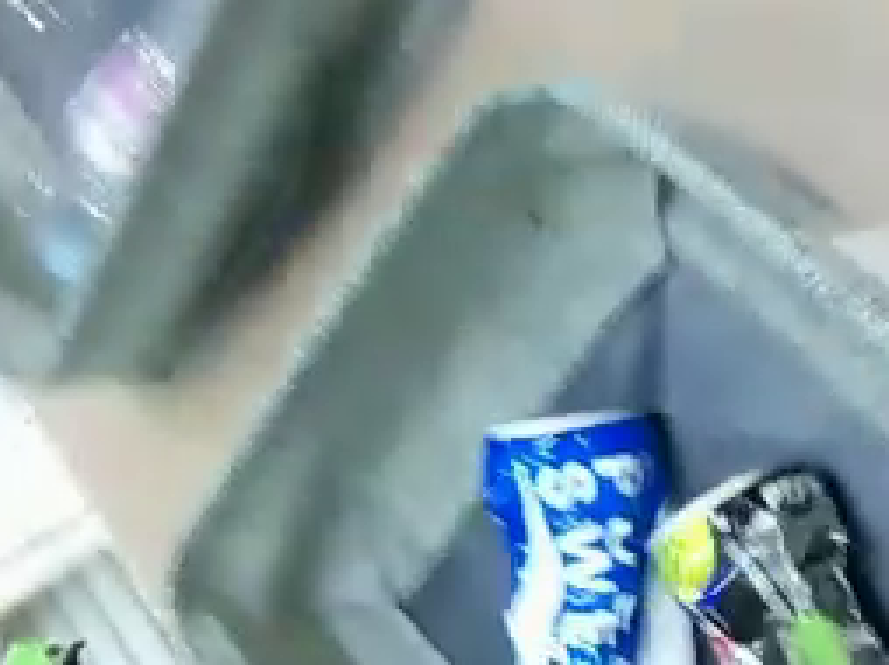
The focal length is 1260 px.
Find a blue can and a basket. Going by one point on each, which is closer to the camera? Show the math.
Blue can: pixel (593, 628), depth: about 34.6 cm
Basket: pixel (334, 449), depth: about 41.6 cm
Depths: 34.6 < 41.6
Closer: blue can
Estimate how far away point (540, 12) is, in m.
0.436
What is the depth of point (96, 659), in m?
0.736
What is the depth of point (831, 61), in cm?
37.2
